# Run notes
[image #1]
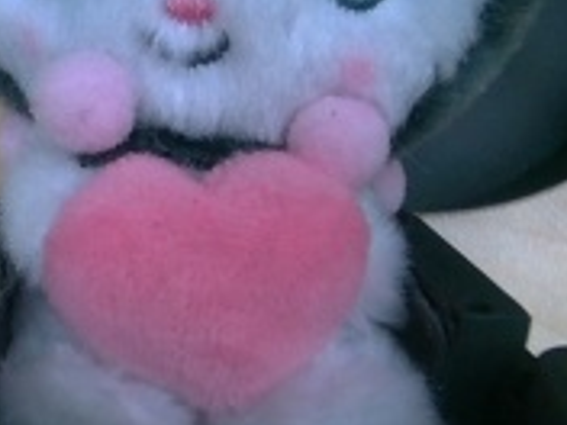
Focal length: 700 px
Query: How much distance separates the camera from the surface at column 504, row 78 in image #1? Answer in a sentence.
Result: The distance from the camera to the surface at column 504, row 78 in image #1 is 197 millimetres.
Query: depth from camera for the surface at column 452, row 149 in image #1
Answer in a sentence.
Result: The camera is separated from the surface at column 452, row 149 in image #1 by 192 millimetres.
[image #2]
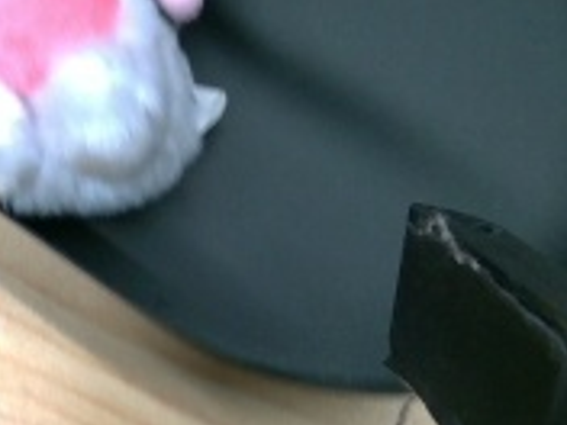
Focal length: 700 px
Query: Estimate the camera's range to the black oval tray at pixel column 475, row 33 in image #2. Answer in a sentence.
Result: The distance from the camera to the black oval tray at pixel column 475, row 33 in image #2 is 187 millimetres.
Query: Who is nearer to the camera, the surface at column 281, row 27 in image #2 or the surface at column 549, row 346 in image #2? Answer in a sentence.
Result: Measured from the camera, the closer of the surface at column 281, row 27 in image #2 and the surface at column 549, row 346 in image #2 is the surface at column 549, row 346 in image #2.
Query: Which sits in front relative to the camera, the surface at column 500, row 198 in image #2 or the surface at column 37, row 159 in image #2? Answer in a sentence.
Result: Depth-wise, of the surface at column 500, row 198 in image #2 and the surface at column 37, row 159 in image #2, the nearer is the surface at column 37, row 159 in image #2.
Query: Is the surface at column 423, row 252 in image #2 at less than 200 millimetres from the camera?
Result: yes
